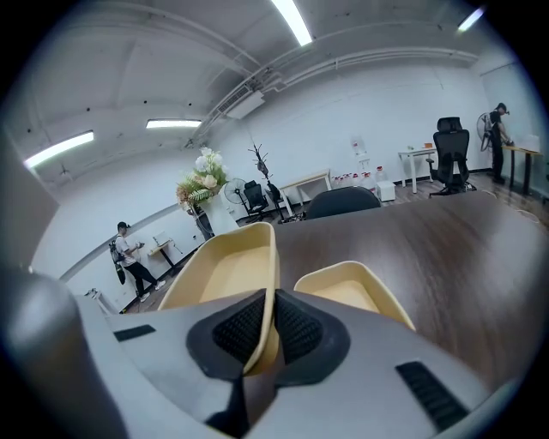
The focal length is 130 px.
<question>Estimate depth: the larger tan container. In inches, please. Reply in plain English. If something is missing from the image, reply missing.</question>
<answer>Roughly 5.7 inches from the viewpoint.</answer>
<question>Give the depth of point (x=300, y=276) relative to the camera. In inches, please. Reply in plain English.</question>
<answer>Estimated at 10.7 inches.</answer>
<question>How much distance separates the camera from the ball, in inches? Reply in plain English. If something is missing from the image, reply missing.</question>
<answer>missing</answer>
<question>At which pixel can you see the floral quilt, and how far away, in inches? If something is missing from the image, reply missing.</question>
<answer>missing</answer>
